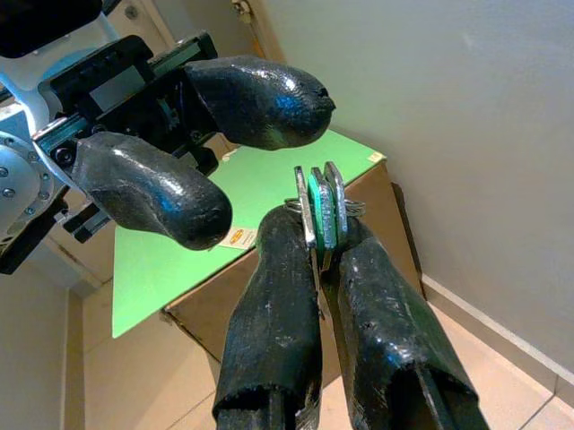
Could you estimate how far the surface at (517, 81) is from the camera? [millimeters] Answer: Depth: 432mm.
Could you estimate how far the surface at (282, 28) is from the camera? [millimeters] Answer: The camera is 852mm from the surface at (282, 28).
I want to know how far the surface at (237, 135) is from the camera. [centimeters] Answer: It's about 13.5cm away.
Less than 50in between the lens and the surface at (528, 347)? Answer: yes
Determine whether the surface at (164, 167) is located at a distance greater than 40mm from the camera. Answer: yes
